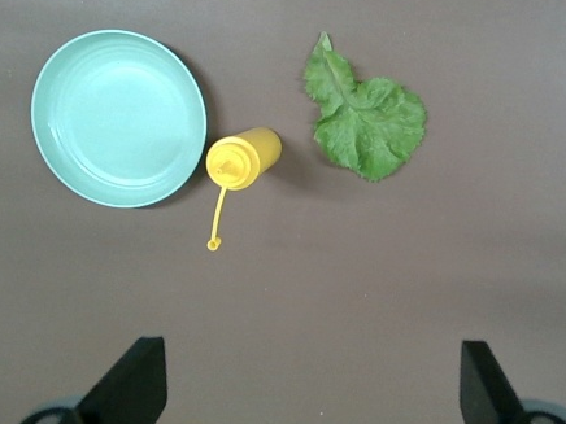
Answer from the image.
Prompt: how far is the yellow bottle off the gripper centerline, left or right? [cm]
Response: Left 8.0 cm

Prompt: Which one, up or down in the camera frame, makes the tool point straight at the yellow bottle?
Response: Up

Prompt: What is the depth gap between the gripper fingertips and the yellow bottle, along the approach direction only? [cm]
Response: 27.3 cm

